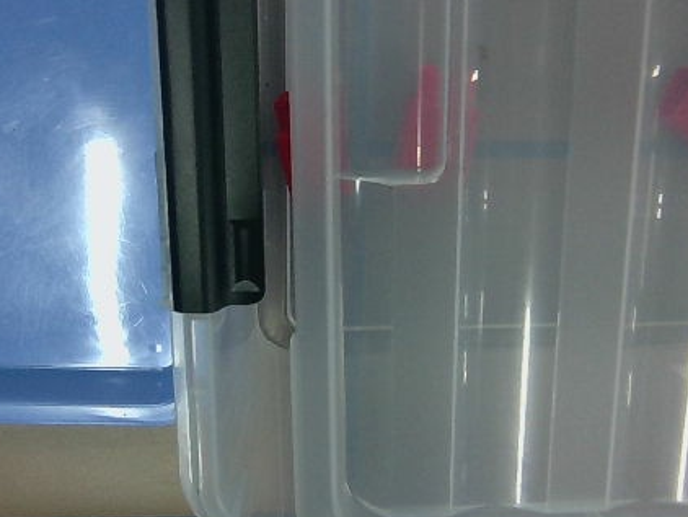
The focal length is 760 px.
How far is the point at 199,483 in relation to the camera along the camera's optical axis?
281mm

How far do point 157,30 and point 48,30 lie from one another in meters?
0.191

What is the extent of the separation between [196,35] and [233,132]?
0.111 ft

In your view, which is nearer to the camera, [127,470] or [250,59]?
[250,59]

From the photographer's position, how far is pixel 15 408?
1.368ft

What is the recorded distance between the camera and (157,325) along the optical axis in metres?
0.439

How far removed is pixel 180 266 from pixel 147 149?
180 millimetres

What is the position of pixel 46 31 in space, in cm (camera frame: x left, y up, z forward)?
(15.9, 12.2, 39.8)

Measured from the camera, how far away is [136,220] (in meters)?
0.425

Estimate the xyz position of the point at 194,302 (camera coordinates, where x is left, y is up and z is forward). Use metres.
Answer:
(0.052, -0.015, 0.259)

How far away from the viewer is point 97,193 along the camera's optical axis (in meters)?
0.419

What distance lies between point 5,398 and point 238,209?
0.242 m

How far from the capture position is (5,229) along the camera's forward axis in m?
0.418

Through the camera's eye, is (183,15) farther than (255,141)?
No

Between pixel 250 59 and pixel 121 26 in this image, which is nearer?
pixel 250 59

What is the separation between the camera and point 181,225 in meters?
0.255

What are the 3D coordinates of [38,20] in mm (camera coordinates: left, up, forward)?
(163, 127, 397)

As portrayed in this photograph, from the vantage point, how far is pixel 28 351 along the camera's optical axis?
434mm

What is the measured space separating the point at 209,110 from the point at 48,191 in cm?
20.6

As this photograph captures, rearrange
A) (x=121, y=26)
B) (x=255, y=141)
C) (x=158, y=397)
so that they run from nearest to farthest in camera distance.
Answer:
(x=255, y=141) → (x=121, y=26) → (x=158, y=397)

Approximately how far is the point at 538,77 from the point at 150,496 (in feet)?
1.117

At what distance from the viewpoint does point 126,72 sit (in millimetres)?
408

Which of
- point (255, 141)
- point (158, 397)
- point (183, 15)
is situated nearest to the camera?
point (183, 15)
